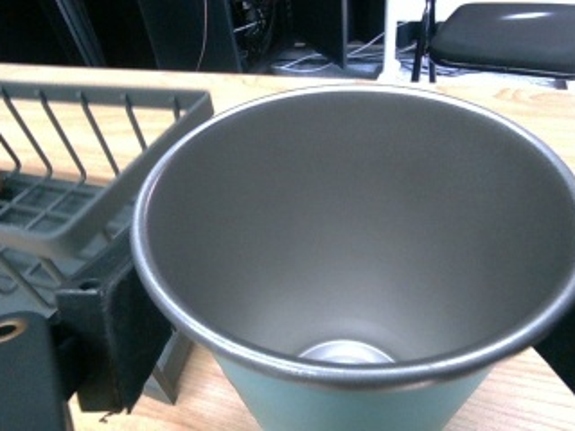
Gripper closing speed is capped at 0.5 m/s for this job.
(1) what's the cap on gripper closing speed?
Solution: 0.5 m/s
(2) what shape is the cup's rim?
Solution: The rim is round, seen as an oval from this angle.
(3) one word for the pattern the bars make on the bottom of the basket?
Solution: Grid
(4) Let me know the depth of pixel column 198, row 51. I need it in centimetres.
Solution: Around 139.9 cm.
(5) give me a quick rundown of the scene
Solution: An open cup with a pale green outside and a grey metallic inside fills most of the view, on a light wood table. A grey wire basket is to the left, with a black gripper part at the lower left. Behind the table there are loose cables and a black seat.
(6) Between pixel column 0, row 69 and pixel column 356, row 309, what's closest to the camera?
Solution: Pretty sure it's pixel column 356, row 309.
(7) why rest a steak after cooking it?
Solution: So it keeps more of its juices
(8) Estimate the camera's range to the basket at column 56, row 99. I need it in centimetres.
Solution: It's 20.3 cm away.
